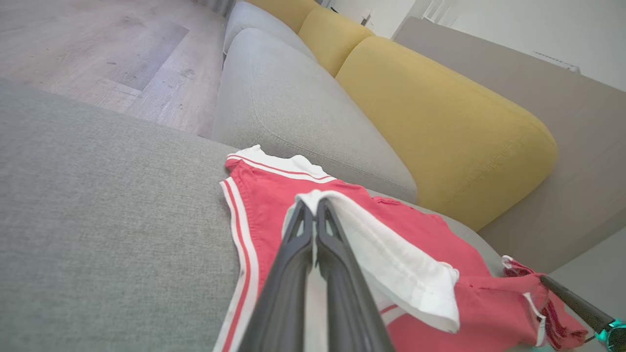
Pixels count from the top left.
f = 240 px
**Estimate the distance that separates the spot at (466, 118) and the spot at (219, 333).
(A) 12.1 inches
(B) 19.7 inches
(C) 32.2 inches**
(C)

**Along the viewing direction, how far away is the spot at (219, 333)?
(A) 2.5 inches
(B) 5.1 inches**
(B)

**Give me the depth of the spot at (563, 67).
(A) 30.0 inches
(B) 14.7 inches**
(A)

**How much farther than the spot at (172, 143) is the spot at (466, 118) from the camera?
(A) 32.3 inches
(B) 18.3 inches
(C) 5.9 inches
(D) 10.4 inches**
(B)

**Which is more close to camera, the spot at (168, 183) or the spot at (362, 137)?
(A) the spot at (362, 137)
(B) the spot at (168, 183)**
(B)

**I want to know how far the spot at (212, 63) is from the camera.
(A) 58.1 inches
(B) 105.6 inches**
(A)

**Tell me how far it is between the spot at (172, 143) and the spot at (168, 183).
(A) 5.3 inches
(B) 2.7 inches**
(B)

**dist the spot at (212, 63) to the spot at (362, 137)?
(A) 50.4 inches
(B) 32.0 inches**
(A)

